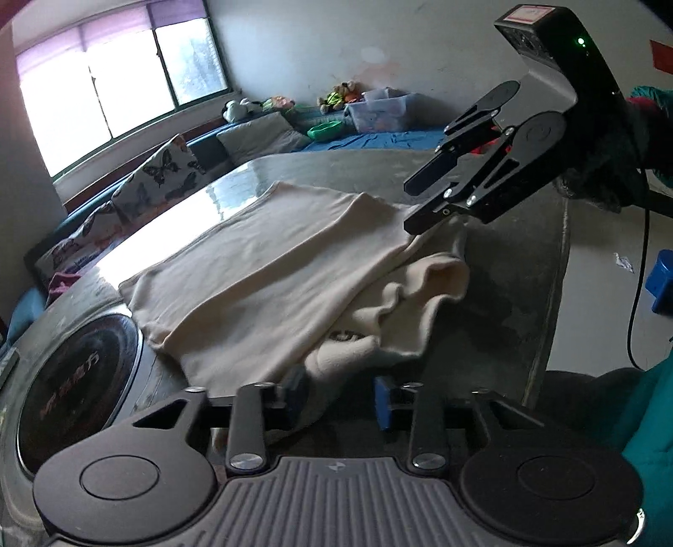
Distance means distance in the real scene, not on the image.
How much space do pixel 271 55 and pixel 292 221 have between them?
112.00 inches

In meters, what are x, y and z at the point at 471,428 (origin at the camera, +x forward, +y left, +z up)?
(0.082, -0.040, -0.040)

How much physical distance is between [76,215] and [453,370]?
2.061 m

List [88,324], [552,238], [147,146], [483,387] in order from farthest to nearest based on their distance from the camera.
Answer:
[147,146] > [88,324] > [552,238] > [483,387]

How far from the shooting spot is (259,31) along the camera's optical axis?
204.3 cm

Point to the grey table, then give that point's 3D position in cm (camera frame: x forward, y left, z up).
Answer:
(505, 295), at (21.0, -12.4, 0.1)

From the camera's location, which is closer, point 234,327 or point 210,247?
point 234,327

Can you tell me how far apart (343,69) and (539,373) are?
2594 millimetres

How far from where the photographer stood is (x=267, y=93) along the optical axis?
2.537 m

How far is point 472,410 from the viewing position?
8.5cm

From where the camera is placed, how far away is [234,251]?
0.342m

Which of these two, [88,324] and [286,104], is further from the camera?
[286,104]

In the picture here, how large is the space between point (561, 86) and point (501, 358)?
17.9 centimetres

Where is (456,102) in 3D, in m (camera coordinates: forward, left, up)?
(1.718, -0.797, 1.305)

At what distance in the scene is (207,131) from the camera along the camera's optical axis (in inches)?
88.44

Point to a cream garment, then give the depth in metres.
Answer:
(269, 269), 0.258 metres

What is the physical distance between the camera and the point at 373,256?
24.3cm

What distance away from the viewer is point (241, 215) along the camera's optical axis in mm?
426

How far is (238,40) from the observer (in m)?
2.208
